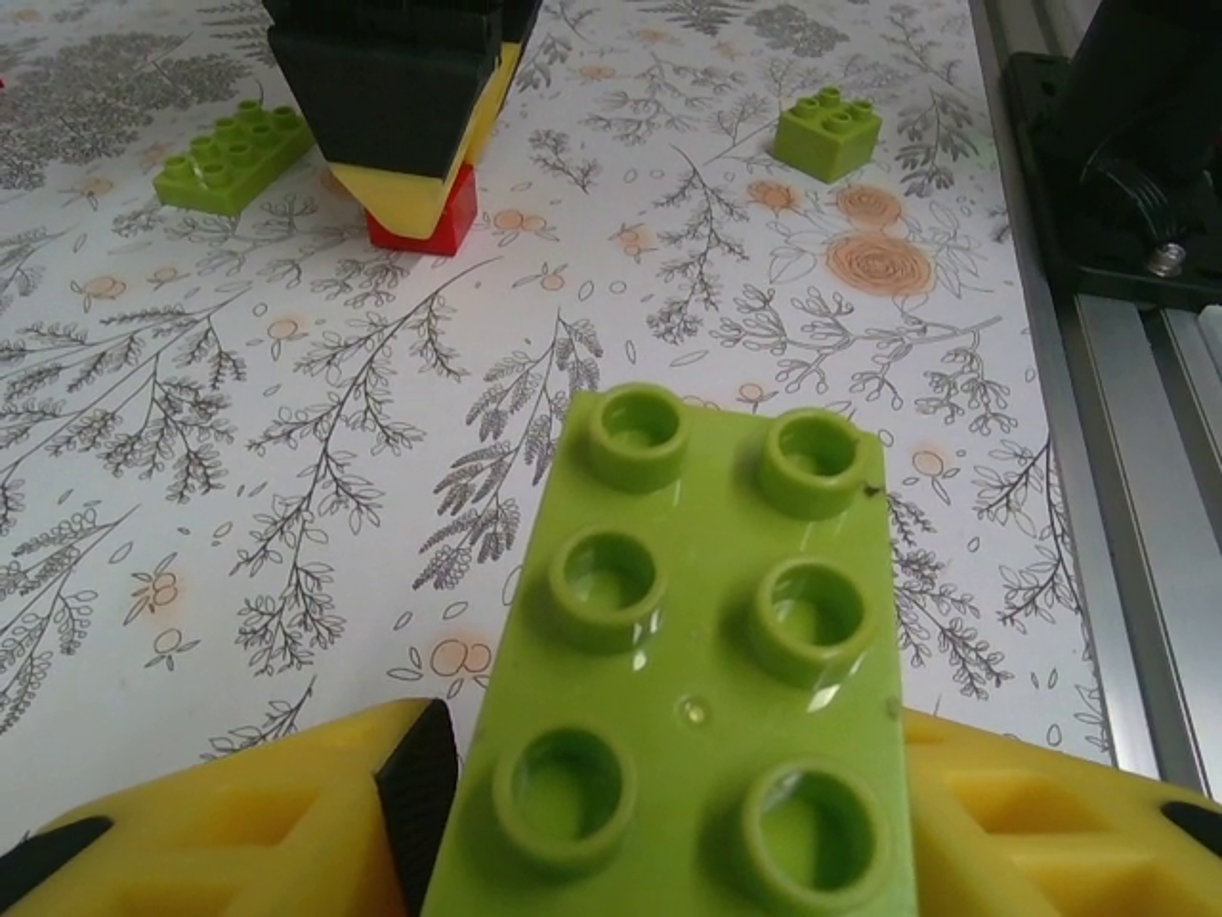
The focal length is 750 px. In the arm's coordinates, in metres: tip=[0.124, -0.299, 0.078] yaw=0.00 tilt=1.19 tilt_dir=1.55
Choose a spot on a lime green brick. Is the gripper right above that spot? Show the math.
Lime green brick: pixel (697, 669)
Going straight down, the gripper lands at: (631, 732)
Gap right in the image ≈ 0.004 m
Gap up in the image ≈ -0.009 m (as if seen from straight overhead; perspective puts the point's pixel above the landing spot)
Image right, in the arm's axes = (cos(yaw), sin(yaw)) = (cos(0.00), sin(0.00)) = (1.000, 0.000)
Image up, in the arm's axes = (-sin(yaw), cos(yaw)) = (0.000, 1.000)
Move = gap right × image right + gap up × image up = 0.004 × (1.000, 0.000) + (-0.009) × (0.000, 1.000) = (0.004, -0.009) m
New position = tip + move = (0.124, -0.299) + (0.004, -0.009) = (0.128, -0.308) m
Length of the move = √(0.004² + (-0.009)²) = 0.010 m
Lined up (within 0.02 m)? 0.010 < 0.02, so yes
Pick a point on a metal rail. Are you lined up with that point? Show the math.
Metal rail: pixel (1127, 478)
Going straight down, the gripper lands at: (631, 732)
Gap right in the image ≈ 0.147 m
Gap up in the image ≈ 0.100 m
Image right, in the arm's axes = (cos(yaw), sin(yaw)) = (cos(0.00), sin(0.00)) = (1.000, 0.000)
Image up, in the arm's axes = (-sin(yaw), cos(yaw)) = (0.000, 1.000)
Move = gap right × image right + gap up × image up = 0.147 × (1.000, 0.000) + 0.100 × (0.000, 1.000) = (0.147, 0.100) m
New position = tip + move = (0.124, -0.299) + (0.147, 0.100) = (0.271, -0.199) m
Length of the move = √(0.147² + 0.100²) = 0.178 m
Lined up (within 0.02 m)? 0.178 ≥ 0.02, so no
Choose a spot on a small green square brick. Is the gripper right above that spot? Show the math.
Small green square brick: pixel (827, 134)
Going straight down, the gripper lands at: (631, 732)
Gap right in the image ≈ 0.086 m
Gap up in the image ≈ 0.260 m
Image right, in the arm's axes = (cos(yaw), sin(yaw)) = (cos(0.00), sin(0.00)) = (1.000, 0.000)
Image up, in the arm's axes = (-sin(yaw), cos(yaw)) = (0.000, 1.000)
Move = gap right × image right + gap up × image up = 0.086 × (1.000, 0.000) + 0.260 × (0.000, 1.000) = (0.086, 0.260) m
New position = tip + move = (0.124, -0.299) + (0.086, 0.260) = (0.210, -0.039) m
Length of the move = √(0.086² + 0.260²) = 0.274 m
Lined up (within 0.02 m)? 0.274 ≥ 0.02, so no
